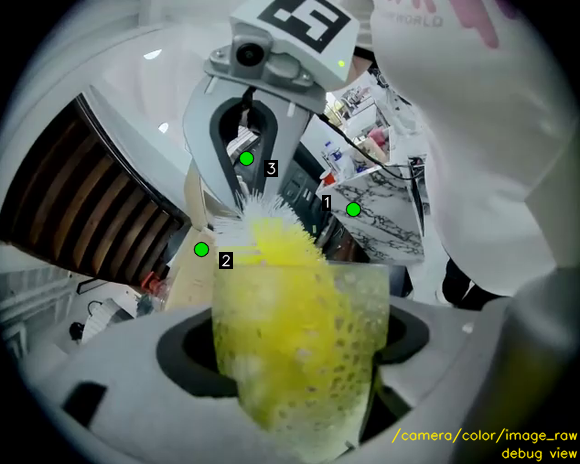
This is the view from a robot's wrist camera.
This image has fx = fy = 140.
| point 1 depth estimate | 72.2 cm |
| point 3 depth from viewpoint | 87.5 cm |
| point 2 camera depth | 40.6 cm |
